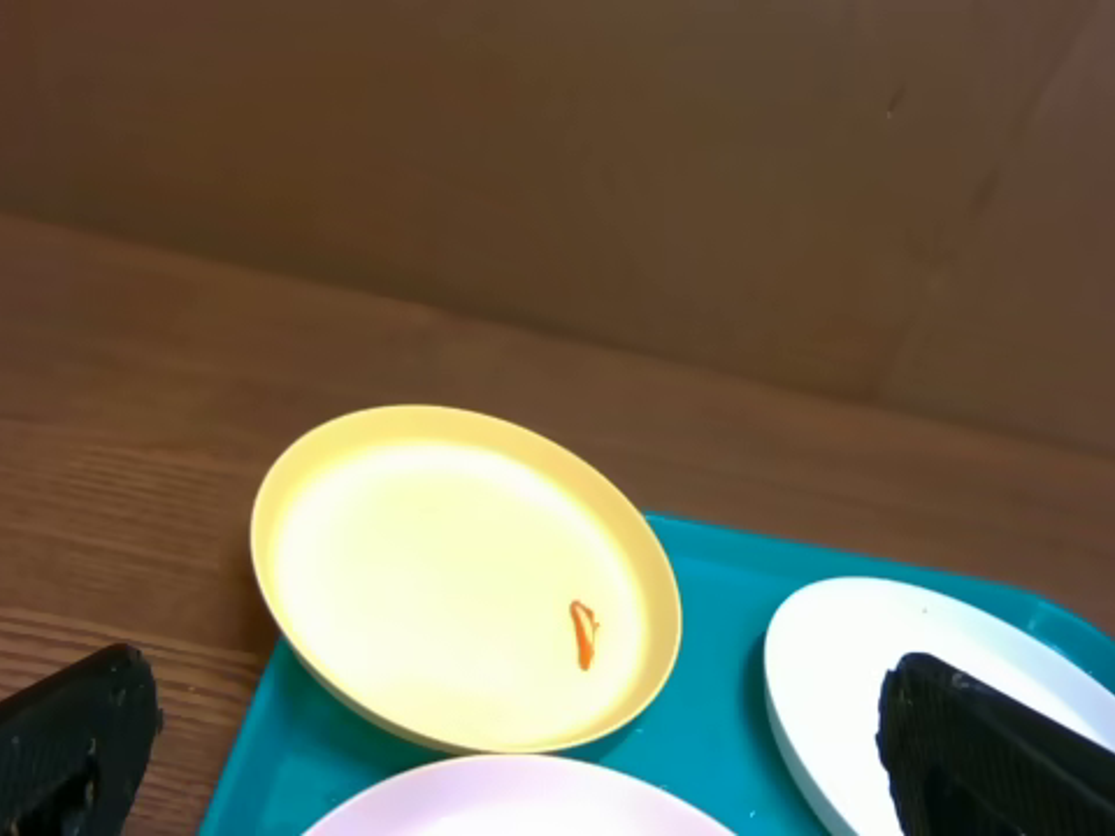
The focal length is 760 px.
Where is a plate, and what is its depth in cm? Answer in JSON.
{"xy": [465, 579], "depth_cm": 33.5}
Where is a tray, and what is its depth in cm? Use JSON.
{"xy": [312, 753], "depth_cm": 25.8}
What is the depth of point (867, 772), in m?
0.300
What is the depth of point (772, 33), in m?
0.498
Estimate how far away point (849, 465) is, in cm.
52.9
